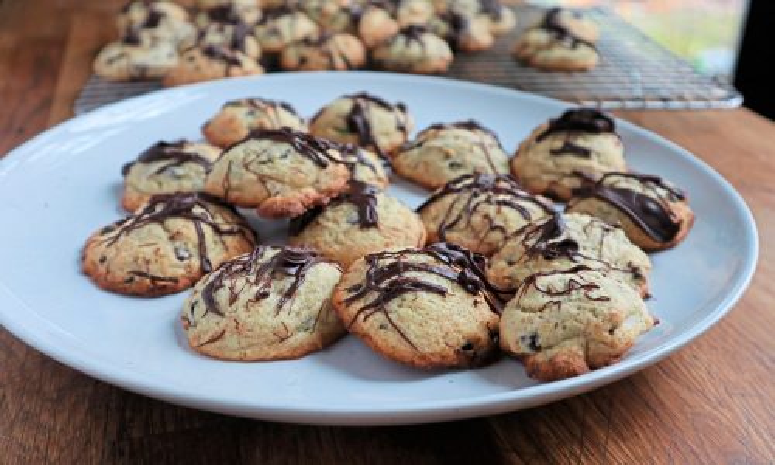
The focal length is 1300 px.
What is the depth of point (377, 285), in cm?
44.5
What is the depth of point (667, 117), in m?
0.690
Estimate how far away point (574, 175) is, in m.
0.558
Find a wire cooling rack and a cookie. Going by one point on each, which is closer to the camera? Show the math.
Wire cooling rack: at (600, 86), depth ~ 72.0 cm
Cookie: at (166, 245), depth ~ 49.5 cm
Comparison: 49.5 < 72.0
Closer: cookie
